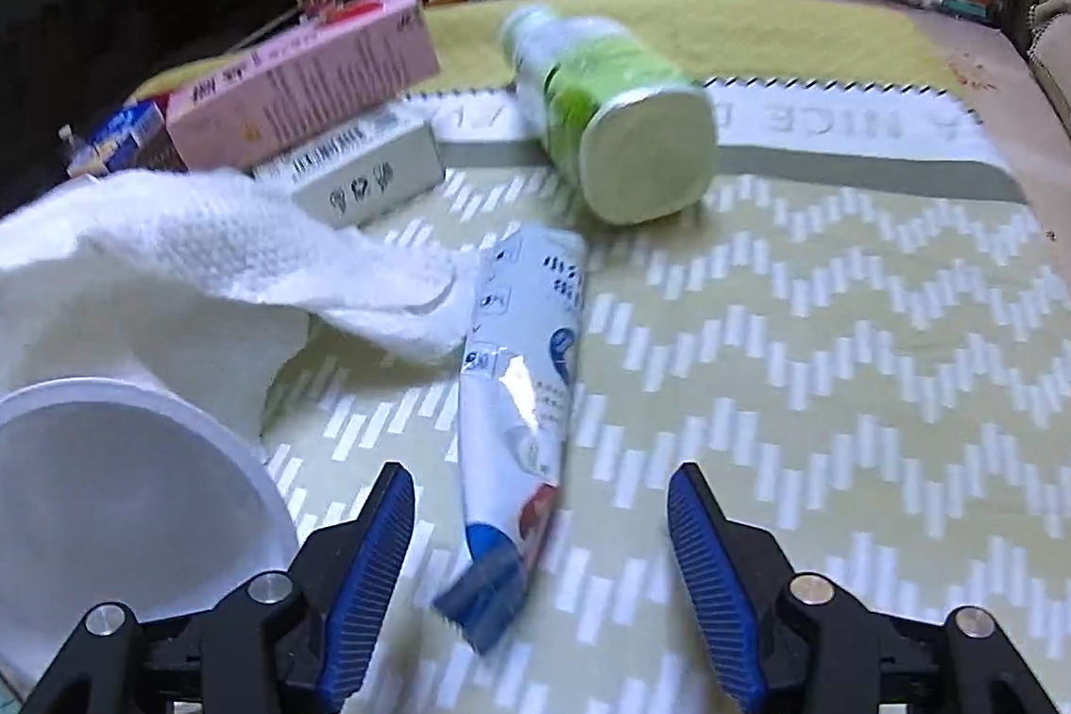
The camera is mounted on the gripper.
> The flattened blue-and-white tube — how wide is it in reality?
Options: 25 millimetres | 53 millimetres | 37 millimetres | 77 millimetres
25 millimetres
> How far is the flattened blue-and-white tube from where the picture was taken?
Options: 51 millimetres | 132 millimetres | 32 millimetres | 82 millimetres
132 millimetres
